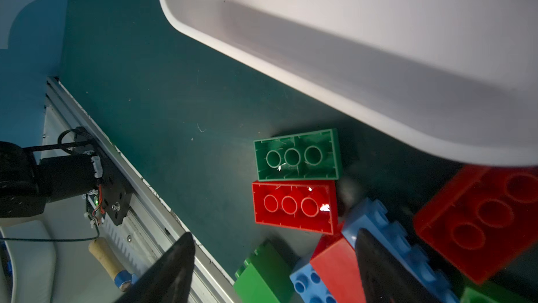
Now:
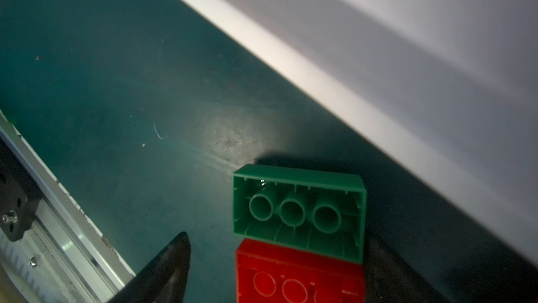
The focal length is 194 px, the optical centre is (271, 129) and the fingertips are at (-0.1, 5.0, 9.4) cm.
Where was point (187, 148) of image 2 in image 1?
[219, 135]
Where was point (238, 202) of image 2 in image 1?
[259, 158]
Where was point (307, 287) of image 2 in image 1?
[296, 200]
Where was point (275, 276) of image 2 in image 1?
[276, 196]
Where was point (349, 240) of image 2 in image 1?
[329, 166]
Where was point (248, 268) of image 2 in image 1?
[260, 193]
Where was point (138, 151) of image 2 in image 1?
[189, 144]
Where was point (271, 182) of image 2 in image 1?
[277, 140]
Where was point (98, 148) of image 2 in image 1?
[165, 148]
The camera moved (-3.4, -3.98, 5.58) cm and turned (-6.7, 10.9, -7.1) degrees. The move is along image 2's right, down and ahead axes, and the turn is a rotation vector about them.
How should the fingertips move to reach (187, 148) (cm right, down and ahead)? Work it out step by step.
Same point in image 1: (219, 135)
Lens distortion: small
Corrected for the turn = (219, 135) rotated by (6.7, -10.9, 7.1) degrees = (178, 102)
Shift in y = 102 - 148 = -46 px
Pixels from centre = 102 - 129 = -27 px
Depth = (focal length · move down - pixels from centre · move ahead) / shift = (194 · (-3.98) - (-27) · 5.58) / (-46) = (-772.12 - (-150.66)) / (-46) = -621.46 / (-46) = 13.5 cm
Right of the camera = (x - centre x) · depth / focal length = (187 - 271) · 13.5 / 194 = -5.8 cm
Down from the camera = (y - centre y) · depth / focal length = (148 - 129) · 13.5 / 194 = 1.3 cm
From the fingertips = (right, down, depth) - fingertips = (-5.8, 1.3, 13.5) - (-0.1, 5.0, 9.4) = (-5.7, -3.7, 4.1) cm
Between the fingers? no
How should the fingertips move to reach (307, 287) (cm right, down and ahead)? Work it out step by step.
Same point in image 1: (296, 200)
Lens distortion: small
Corrected for the turn = (296, 200) rotated by (6.7, -10.9, 7.1) degrees = (252, 175)
Shift in y = 175 - 287 = -112 px
Pixels from centre = 175 - 129 = 46 px
Depth = (focal length · move down - pixels from centre · move ahead) / shift = (194 · (-3.98) - 46 · 5.58) / (-112) = (-772.12 - 256.68) / (-112) = -1028.8 / (-112) = 9.2 cm
Right of the camera ≈ 1.7 cm
Down from the camera ≈ 7.0 cm
From the fingertips = (right, down, depth) - fingertips = (1.7, 7.0, 9.2) - (-0.1, 5.0, 9.4) = (1.8, 2.0, -0.2) cm
Between the fingers? maybe
